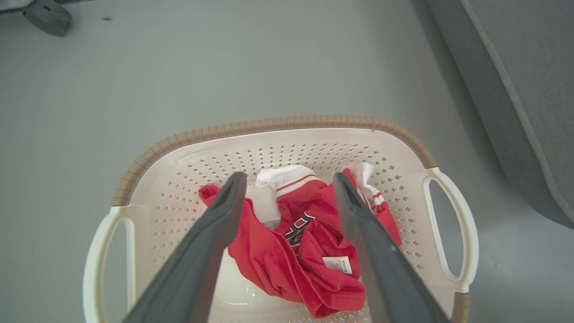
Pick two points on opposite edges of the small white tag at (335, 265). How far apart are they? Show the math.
Physical size ~ 2.5 cm
Edges: (326, 266), (349, 265)
Size in the image = sqrt((349 - 326)**2 + (266 - 265)**2) = 23 px
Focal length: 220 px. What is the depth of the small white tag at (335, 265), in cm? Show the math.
Distance from the camera = focal length * physical size / size in the image = 220 * 2.5 / 23 = 23.9 cm
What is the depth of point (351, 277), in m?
0.225
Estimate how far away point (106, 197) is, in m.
0.334
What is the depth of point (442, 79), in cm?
43.6
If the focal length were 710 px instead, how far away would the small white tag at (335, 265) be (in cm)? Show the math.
Distance from the camera = focal length * physical size / size in the image = 710 * 2.5 / 23 = 77.2 cm
